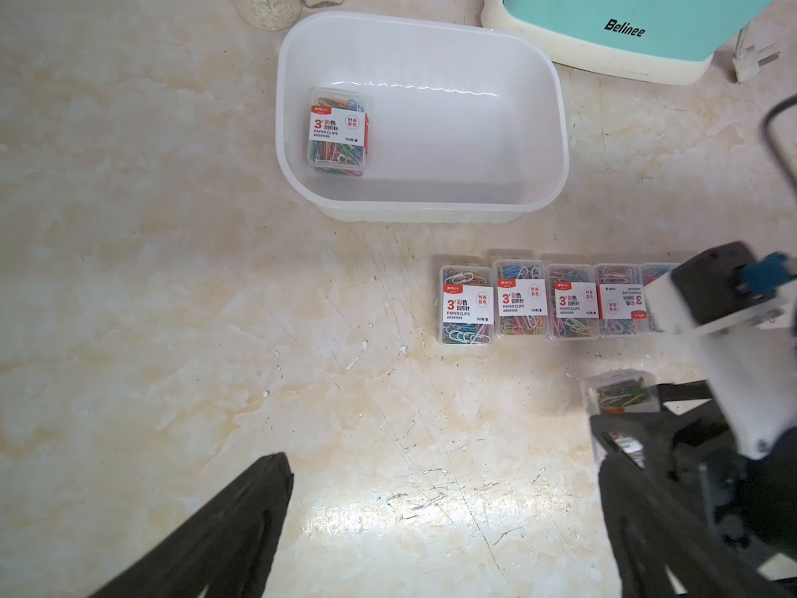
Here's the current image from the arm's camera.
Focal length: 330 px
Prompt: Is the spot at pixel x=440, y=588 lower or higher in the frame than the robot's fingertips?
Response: In the frame, the spot at pixel x=440, y=588 appears lower than the robot's fingertips.

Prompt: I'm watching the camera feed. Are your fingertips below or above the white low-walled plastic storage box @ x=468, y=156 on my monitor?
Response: In the picture, the fingertips are below the white low-walled plastic storage box @ x=468, y=156.

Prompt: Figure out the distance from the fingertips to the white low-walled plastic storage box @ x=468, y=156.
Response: Distance is 30.9 cm.

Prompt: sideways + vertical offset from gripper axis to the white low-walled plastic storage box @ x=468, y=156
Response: Move 3.4 cm right and 4.6 cm up.

